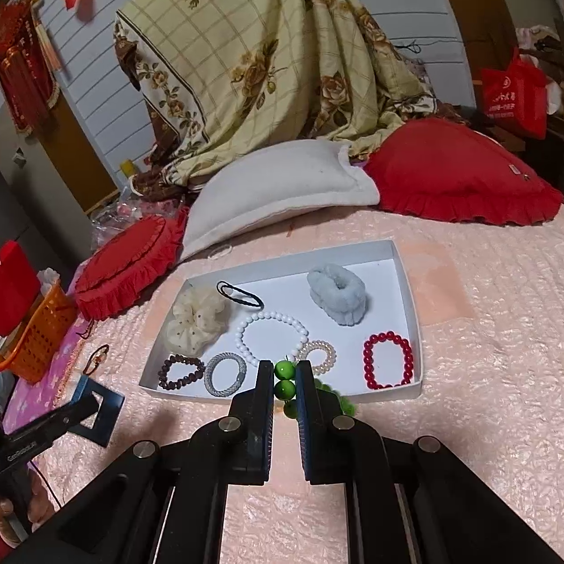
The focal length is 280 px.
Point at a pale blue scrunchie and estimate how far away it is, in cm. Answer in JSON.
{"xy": [336, 289], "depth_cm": 29.5}
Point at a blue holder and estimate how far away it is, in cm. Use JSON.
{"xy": [109, 410], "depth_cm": 22.6}
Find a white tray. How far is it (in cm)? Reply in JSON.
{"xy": [279, 281], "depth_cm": 41.6}
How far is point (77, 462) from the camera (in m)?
0.298
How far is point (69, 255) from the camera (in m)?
1.516
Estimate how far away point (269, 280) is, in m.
0.426
